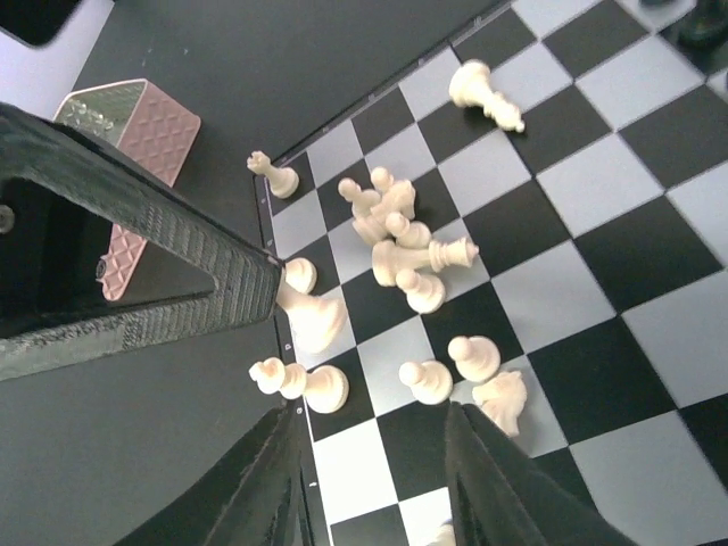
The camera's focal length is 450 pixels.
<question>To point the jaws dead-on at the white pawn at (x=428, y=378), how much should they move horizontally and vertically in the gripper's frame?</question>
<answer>2.1 cm right, 3.1 cm down.</answer>
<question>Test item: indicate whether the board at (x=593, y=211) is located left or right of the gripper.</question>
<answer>Right.</answer>
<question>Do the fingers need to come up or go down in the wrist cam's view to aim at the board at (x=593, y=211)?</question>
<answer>Up.</answer>
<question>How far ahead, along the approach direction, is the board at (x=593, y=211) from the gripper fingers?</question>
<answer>8.3 cm.</answer>
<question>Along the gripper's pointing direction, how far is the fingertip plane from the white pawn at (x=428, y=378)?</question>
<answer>5.5 cm.</answer>
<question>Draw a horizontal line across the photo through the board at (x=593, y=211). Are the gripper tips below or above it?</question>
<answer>Below.</answer>
